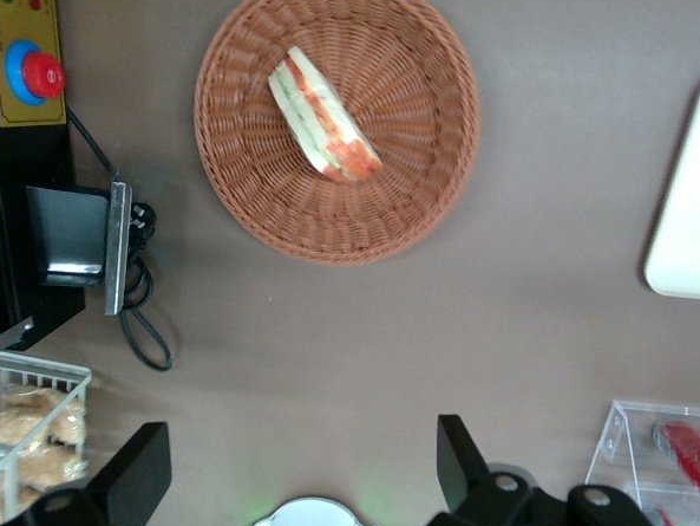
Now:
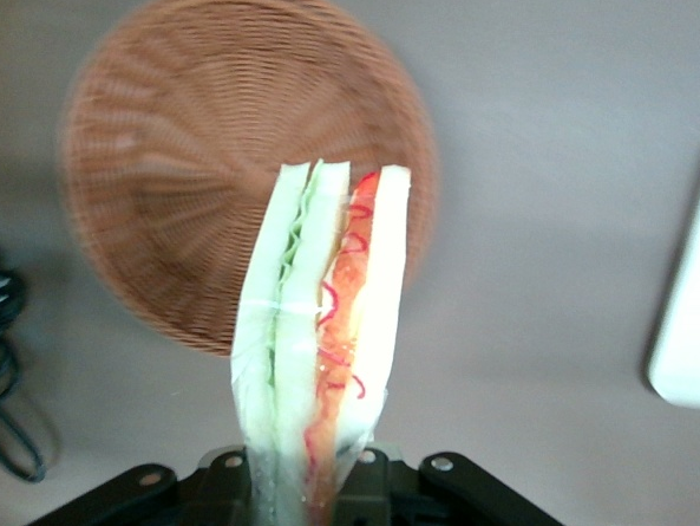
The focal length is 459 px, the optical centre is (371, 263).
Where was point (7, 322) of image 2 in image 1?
[143, 244]
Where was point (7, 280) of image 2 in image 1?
[143, 211]
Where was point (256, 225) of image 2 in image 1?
hidden
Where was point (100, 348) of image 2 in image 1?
[213, 263]
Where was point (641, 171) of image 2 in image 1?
[641, 107]
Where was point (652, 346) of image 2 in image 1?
[647, 250]
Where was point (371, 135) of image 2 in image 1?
[426, 84]
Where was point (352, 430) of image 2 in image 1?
moved
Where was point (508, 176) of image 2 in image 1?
[534, 115]
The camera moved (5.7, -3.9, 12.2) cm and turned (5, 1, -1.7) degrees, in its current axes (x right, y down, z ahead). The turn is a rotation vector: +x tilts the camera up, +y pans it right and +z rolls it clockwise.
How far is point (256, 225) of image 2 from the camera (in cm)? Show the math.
In image 1: hidden, so can't triangulate
Depth by eye ≈ 41.5 cm
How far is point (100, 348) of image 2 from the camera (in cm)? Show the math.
In image 1: (213, 263)
Lens distortion: small
With the camera's turn undone = (213, 263) rotated by (-5, -1, 1.7) degrees = (203, 298)
Shift in x = 203 − 100 = 103 px
Pixels from centre = 203 − 371 = -168 px
Depth = (focal length × move right − pixels from centre × move ahead) ÷ shift = (459 × 5.7 − (-168) × 12.2) ÷ 103 = (2616.3 − (-2049.6)) ÷ 103 = 4665.9 ÷ 103 = 45.3 cm
